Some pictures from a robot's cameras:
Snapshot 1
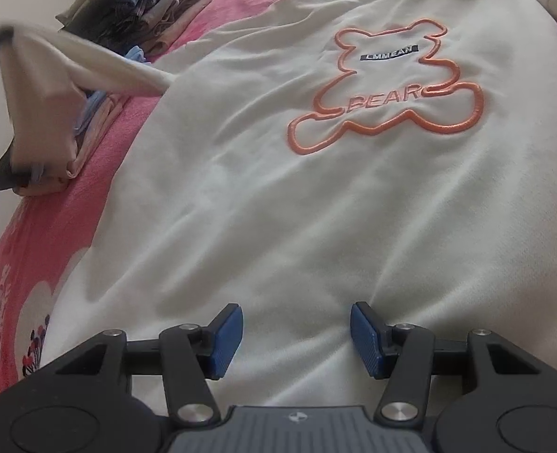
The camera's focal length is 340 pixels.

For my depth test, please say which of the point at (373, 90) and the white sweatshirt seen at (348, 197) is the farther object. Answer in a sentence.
In this photo, of the point at (373, 90) and the white sweatshirt seen at (348, 197), the more distant one is the point at (373, 90).
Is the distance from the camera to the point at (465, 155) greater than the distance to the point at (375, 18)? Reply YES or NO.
NO
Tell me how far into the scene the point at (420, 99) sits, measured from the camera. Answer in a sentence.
From the viewpoint of this photo, the point at (420, 99) is 0.191 m away.
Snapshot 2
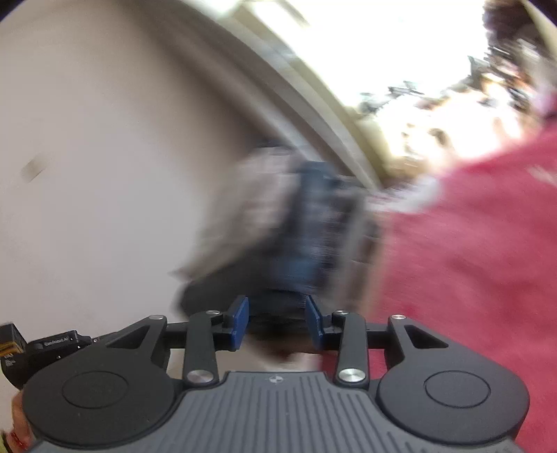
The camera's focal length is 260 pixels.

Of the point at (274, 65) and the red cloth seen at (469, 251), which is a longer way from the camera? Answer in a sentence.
From the camera's viewpoint, the farther of the point at (274, 65) and the red cloth seen at (469, 251) is the point at (274, 65).
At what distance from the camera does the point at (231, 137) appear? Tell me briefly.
The depth at the point at (231, 137) is 1.311 m.
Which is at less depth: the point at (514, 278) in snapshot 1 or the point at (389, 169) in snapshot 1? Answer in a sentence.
Weighing the point at (514, 278) in snapshot 1 against the point at (389, 169) in snapshot 1 for camera distance, the nearer is the point at (514, 278) in snapshot 1.
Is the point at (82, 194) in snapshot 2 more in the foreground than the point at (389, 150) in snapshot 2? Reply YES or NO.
YES
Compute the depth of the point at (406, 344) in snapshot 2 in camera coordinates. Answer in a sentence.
As far as I can tell, the point at (406, 344) in snapshot 2 is 0.067 m from the camera.
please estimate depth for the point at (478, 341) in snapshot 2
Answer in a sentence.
The range from the camera to the point at (478, 341) in snapshot 2 is 0.151 m.
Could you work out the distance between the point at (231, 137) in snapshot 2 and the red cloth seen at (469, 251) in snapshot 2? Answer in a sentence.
The segment joining the point at (231, 137) in snapshot 2 and the red cloth seen at (469, 251) in snapshot 2 has a length of 1.303 m.
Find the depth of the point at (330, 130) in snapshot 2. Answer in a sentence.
The range from the camera to the point at (330, 130) in snapshot 2 is 1.234 m.
